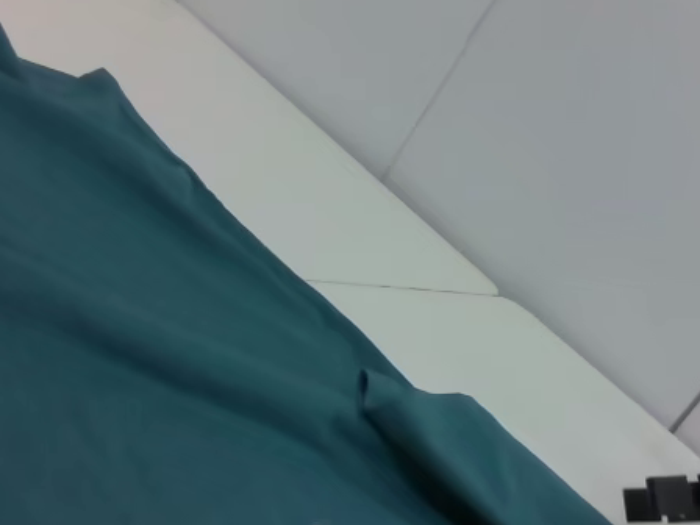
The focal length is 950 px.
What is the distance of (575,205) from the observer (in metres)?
0.868

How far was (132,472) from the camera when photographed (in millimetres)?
355

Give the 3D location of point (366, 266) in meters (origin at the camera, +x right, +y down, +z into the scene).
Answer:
(0.013, 0.003, 0.726)

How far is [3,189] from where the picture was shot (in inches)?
19.12

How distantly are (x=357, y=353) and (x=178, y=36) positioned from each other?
0.570 meters

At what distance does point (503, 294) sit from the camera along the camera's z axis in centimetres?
90.2

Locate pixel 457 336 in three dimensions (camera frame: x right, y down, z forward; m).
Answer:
(0.080, 0.055, 0.706)

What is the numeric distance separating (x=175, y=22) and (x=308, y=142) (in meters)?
0.233

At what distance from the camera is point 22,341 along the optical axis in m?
0.384

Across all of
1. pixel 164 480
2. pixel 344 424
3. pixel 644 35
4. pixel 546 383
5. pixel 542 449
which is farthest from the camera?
pixel 644 35

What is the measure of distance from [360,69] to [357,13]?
6.0 centimetres

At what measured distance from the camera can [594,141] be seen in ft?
2.824

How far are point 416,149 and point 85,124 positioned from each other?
17.74 inches

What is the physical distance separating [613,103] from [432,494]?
50.8cm

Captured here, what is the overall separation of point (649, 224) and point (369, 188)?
0.264 m

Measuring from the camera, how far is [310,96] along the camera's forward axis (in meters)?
1.053

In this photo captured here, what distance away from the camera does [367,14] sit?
1011 mm

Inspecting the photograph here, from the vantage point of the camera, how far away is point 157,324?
446 mm

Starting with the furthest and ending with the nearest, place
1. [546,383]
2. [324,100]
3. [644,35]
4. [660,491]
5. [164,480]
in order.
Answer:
[324,100] → [644,35] → [546,383] → [660,491] → [164,480]

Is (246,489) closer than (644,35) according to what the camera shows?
Yes

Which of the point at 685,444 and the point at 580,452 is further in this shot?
the point at 685,444

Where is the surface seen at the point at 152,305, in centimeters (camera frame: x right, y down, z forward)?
(-9.8, 2.1, 47.2)

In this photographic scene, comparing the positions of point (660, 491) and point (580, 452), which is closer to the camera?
point (660, 491)
